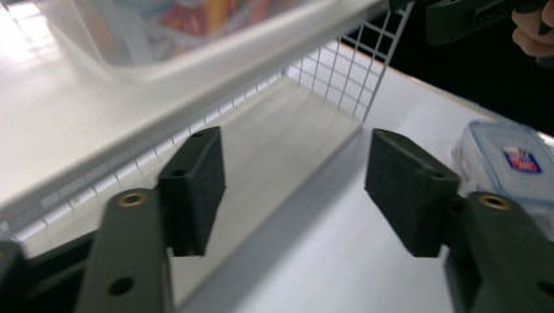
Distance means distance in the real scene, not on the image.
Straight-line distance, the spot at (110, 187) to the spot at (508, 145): 47.0 cm.
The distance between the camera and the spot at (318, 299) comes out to 26.7 cm.
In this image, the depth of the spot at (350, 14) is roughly 20.0 cm.
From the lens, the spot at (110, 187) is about 31.2 cm away.
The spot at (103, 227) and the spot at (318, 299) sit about 24.6 cm from each other.
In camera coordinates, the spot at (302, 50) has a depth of 17.8 cm.
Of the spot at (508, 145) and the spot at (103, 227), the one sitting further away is the spot at (508, 145).
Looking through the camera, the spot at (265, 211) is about 30.5 cm away.
